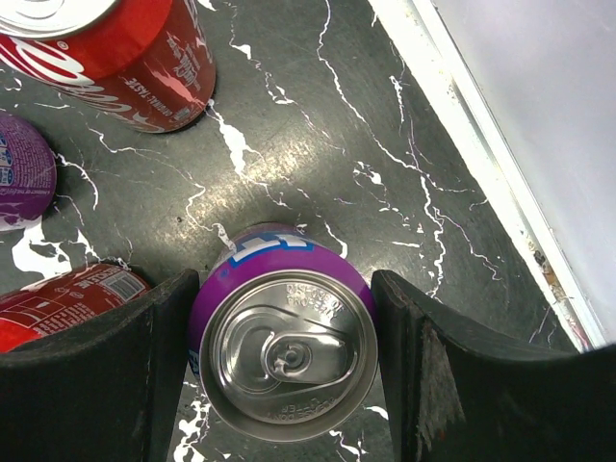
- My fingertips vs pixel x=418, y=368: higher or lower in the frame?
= Higher.
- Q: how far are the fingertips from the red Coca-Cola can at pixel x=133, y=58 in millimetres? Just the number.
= 91
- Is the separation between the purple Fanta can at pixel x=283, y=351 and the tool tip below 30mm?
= Nope.
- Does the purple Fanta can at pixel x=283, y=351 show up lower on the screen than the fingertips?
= Yep.
